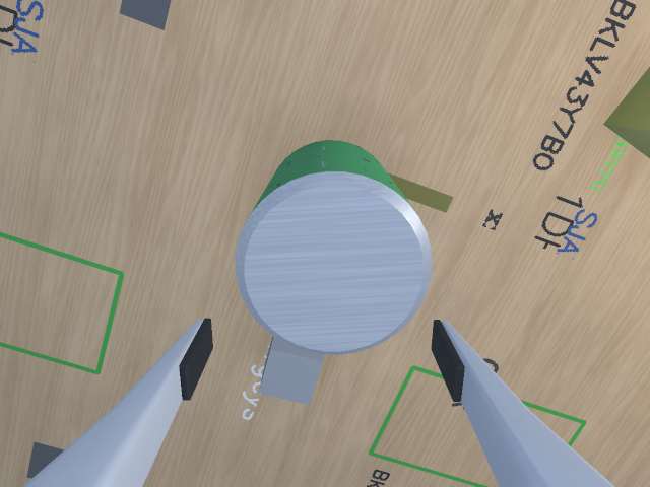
camera to the block seen at (289, 372) distance pls
(Unit: cm) Leave out the unit.

27.3

What's the camera depth reading for the spot at (156, 181) (cm)? Leave out the unit.

26.8

What's the distance to the spot at (642, 479) from the camera position (cm)? Leave out the unit.

34.0

I'd like to know how much farther the spot at (544, 350) is than the can seen at (333, 253) from where the camera is. (Unit: cm) Leave out the unit.

13.9

If you measured straight from the can seen at (333, 253) to the block seen at (289, 372) with a ruler, what would you get (cm)? Leave out the unit.

13.3

depth from camera for the spot at (447, 209)
(Unit: cm) Leave out the unit.

27.4

Looking at this photo, what's the depth of the spot at (476, 220) (cm)? Leave out the unit.

27.6

Could you check if the spot at (172, 32) is closer to the camera than 20 centimetres?

no

